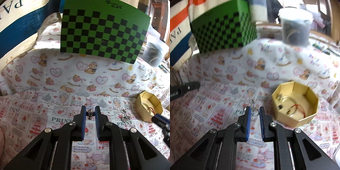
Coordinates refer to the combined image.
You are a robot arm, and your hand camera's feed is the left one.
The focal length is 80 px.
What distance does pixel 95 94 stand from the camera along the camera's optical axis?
26.7 cm

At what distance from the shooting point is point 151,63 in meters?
0.200

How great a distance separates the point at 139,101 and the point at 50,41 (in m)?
0.363

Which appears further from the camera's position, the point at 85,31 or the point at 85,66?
the point at 85,66

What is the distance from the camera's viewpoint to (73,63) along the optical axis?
194 mm

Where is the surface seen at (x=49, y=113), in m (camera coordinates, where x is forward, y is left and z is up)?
(0.191, 0.094, -0.074)

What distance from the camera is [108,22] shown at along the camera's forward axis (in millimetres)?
107

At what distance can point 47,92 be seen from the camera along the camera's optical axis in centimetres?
24.6

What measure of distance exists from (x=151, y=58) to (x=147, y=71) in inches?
2.11

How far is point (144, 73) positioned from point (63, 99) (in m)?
0.270

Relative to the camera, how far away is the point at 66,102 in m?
0.227

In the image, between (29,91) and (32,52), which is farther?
(29,91)

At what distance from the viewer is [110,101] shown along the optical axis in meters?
0.252

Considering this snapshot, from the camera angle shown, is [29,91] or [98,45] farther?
[29,91]

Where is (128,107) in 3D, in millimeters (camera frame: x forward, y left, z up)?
(238, -146, -77)

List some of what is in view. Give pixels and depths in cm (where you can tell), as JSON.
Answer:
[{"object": "striped bag", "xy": [11, 29]}, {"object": "box", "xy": [149, 106], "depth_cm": 24.5}, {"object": "clear tub", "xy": [154, 51]}, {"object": "small silver charm", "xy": [90, 113], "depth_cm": 12.3}]

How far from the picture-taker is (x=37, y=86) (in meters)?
0.244

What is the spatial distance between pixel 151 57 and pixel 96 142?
30.7 centimetres
